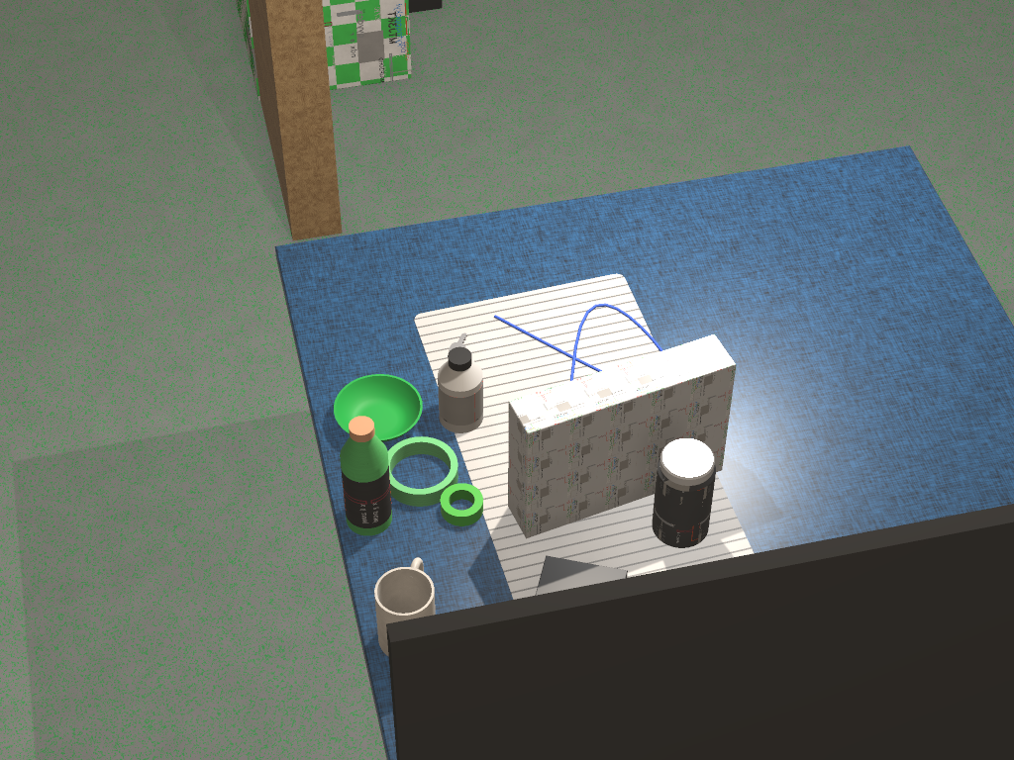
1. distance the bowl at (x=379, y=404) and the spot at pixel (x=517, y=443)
30 cm or so.
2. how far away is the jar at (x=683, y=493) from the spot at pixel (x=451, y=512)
I get 29 cm.
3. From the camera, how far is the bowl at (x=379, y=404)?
The depth is 246 cm.
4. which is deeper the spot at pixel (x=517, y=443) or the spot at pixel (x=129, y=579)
That's the spot at pixel (x=129, y=579).
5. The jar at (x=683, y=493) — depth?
Roughly 223 cm.
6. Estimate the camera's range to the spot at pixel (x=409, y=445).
About 239 cm.
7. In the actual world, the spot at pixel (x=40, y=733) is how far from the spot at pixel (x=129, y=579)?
That's roughly 33 cm.
